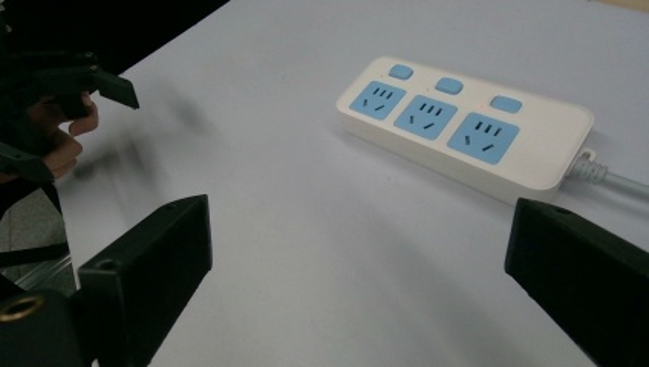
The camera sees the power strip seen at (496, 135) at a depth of two hundred sixteen millimetres.
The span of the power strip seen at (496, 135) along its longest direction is one hundred sixty-four millimetres.
